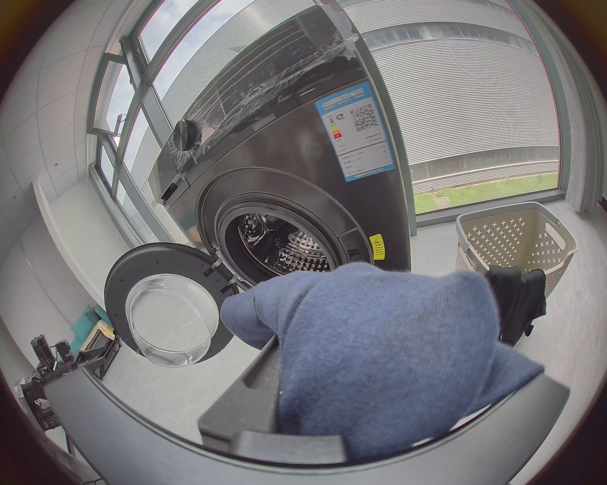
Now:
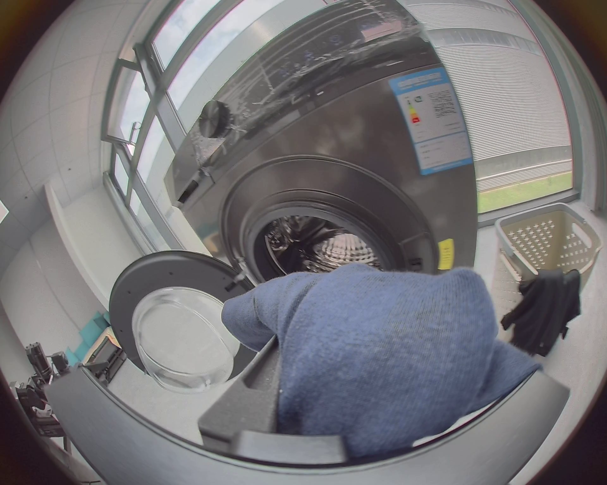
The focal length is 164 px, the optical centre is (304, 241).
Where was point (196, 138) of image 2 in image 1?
[173, 148]
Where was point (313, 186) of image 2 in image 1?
[265, 190]
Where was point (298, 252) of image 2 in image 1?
[274, 241]
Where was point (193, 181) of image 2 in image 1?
[172, 183]
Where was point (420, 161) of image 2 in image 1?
[344, 170]
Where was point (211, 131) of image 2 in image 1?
[184, 146]
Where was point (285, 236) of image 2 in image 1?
[261, 226]
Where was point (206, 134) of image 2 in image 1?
[180, 148]
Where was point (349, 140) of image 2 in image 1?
[286, 155]
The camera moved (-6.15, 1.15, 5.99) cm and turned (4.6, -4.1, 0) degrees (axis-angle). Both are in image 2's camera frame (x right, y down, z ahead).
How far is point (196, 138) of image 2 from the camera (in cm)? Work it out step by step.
Match in image 1: (173, 148)
Lens distortion: too large to triangulate
Depth ~ 23.1 cm
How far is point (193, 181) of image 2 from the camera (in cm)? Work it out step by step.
Match in image 1: (172, 183)
Lens distortion: too large to triangulate
Depth ~ 28.4 cm
